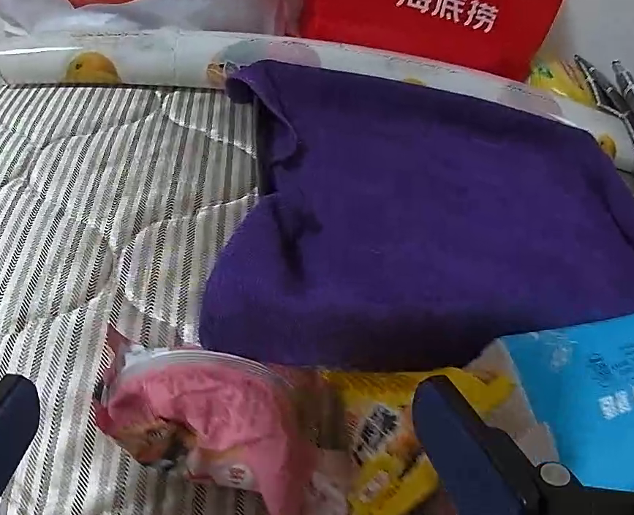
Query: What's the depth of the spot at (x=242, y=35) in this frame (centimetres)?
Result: 30.2 centimetres
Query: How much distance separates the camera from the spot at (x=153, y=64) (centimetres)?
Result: 29.1 centimetres
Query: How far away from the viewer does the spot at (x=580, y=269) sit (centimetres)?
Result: 28.9 centimetres
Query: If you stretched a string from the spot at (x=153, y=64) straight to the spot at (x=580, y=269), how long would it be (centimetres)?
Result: 34.6 centimetres
